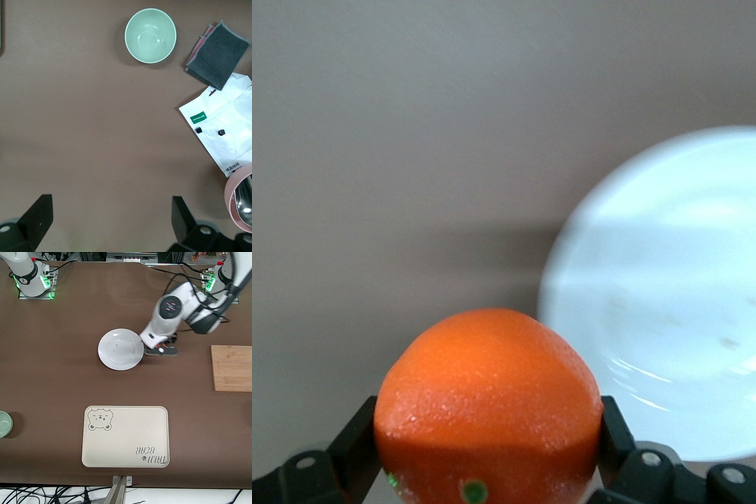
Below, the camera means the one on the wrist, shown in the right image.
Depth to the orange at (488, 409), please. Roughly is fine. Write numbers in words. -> twelve centimetres
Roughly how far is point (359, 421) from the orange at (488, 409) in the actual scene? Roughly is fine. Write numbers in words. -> four centimetres
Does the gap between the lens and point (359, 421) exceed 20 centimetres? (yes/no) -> no
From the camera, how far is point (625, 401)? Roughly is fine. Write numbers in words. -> twenty-nine centimetres
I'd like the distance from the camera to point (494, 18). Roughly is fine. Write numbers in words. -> twenty-four centimetres
